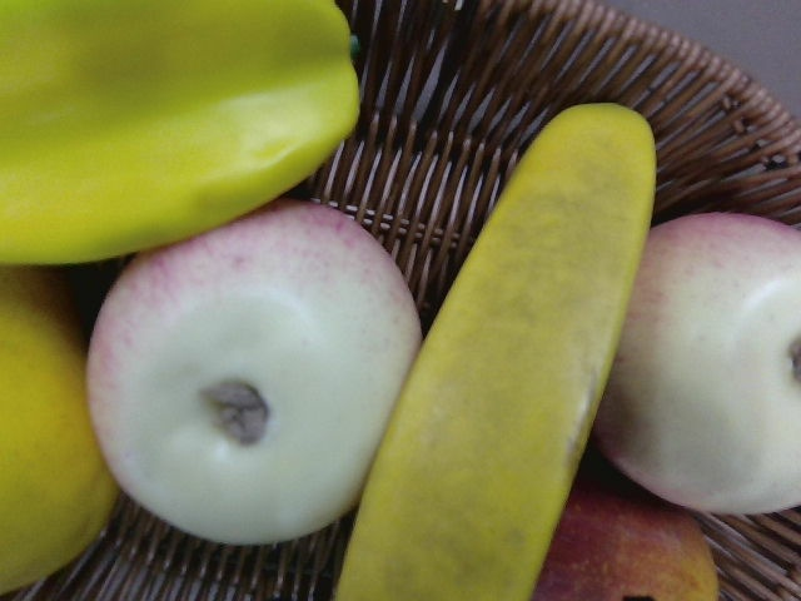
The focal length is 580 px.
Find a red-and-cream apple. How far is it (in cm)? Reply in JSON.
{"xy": [254, 347], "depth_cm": 11.0}
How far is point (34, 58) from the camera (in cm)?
9.9
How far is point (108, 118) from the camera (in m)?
0.11
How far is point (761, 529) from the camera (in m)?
0.20
